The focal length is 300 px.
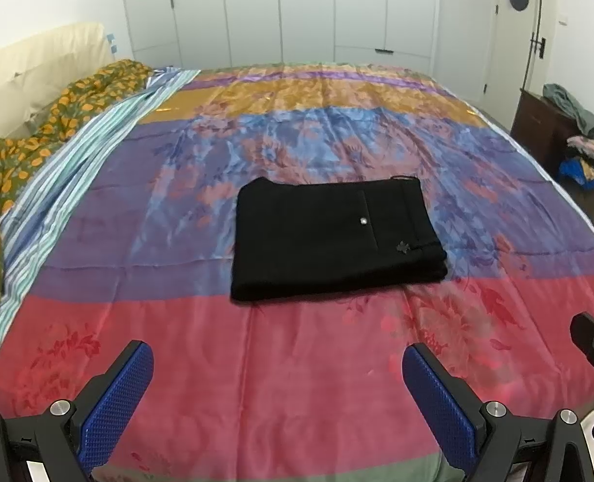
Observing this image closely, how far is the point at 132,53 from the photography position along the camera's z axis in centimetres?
177.9

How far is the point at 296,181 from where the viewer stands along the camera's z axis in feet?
1.930

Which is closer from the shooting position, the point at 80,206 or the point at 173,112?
the point at 80,206

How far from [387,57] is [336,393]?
2397 mm

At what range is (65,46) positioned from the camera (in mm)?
840

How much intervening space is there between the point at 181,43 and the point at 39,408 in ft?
7.888

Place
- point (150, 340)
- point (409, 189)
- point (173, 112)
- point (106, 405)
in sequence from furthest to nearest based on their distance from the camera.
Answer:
point (173, 112)
point (409, 189)
point (150, 340)
point (106, 405)

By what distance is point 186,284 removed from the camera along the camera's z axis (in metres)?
0.414

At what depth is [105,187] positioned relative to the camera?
1.942 feet

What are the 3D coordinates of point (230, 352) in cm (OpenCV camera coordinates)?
(-7.9, 13.3, 33.6)

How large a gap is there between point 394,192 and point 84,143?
833mm

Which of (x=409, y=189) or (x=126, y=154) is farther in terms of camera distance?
(x=126, y=154)

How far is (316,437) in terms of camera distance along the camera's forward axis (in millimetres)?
258

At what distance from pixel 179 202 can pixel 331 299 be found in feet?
1.146

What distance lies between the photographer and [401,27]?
175.6 centimetres

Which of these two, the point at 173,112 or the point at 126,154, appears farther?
the point at 173,112

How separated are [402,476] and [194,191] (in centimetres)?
58.3

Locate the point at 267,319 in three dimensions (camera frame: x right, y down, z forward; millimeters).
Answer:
(-37, 100, 373)

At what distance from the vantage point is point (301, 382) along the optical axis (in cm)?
30.8

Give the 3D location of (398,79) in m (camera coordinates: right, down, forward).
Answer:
(0.501, -0.783, 1.240)

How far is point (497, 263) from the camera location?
0.430 metres

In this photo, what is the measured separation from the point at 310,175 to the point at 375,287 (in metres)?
0.290

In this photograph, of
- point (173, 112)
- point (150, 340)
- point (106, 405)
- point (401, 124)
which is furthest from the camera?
point (173, 112)
